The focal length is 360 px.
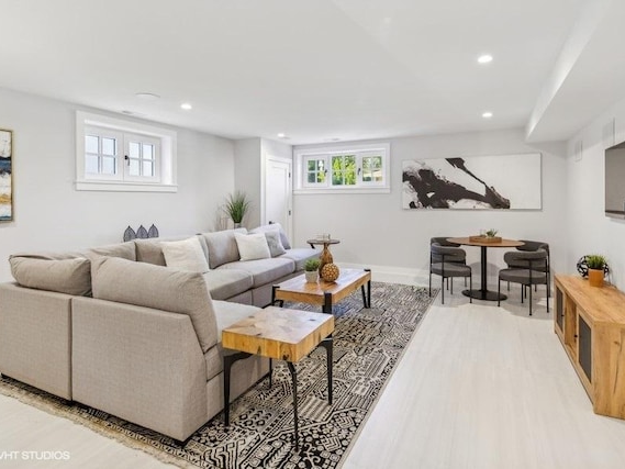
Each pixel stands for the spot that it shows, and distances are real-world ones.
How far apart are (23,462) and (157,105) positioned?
3.45 m

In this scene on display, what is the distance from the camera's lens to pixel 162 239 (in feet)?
12.7

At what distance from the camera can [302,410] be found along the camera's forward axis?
218 cm

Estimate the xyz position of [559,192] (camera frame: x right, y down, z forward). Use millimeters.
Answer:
(3450, -582, 4902)

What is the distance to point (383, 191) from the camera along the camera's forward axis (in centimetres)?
613

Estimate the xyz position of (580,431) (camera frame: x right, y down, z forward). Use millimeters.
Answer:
(1490, 1092, 1946)

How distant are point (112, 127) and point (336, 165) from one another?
3606 mm

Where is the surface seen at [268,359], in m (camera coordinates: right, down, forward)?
(-0.30, 0.87, 2.53)

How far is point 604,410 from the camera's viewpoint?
2075mm

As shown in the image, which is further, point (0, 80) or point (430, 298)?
point (430, 298)

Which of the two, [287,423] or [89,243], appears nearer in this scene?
[287,423]

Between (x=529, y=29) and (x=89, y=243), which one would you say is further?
(x=89, y=243)

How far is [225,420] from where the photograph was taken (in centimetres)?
204

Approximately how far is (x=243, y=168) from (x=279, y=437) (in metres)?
5.03

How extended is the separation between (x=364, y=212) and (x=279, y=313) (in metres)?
4.24

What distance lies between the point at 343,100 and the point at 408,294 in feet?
8.53

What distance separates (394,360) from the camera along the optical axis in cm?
285

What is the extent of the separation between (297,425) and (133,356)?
3.09 ft

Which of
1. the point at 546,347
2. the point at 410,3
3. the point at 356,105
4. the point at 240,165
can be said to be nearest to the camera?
the point at 410,3

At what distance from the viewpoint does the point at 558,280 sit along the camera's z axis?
3155 mm

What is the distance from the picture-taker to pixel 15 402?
7.67 ft

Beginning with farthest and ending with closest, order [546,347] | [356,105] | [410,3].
[356,105] → [546,347] → [410,3]

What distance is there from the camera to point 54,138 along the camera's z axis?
3903mm
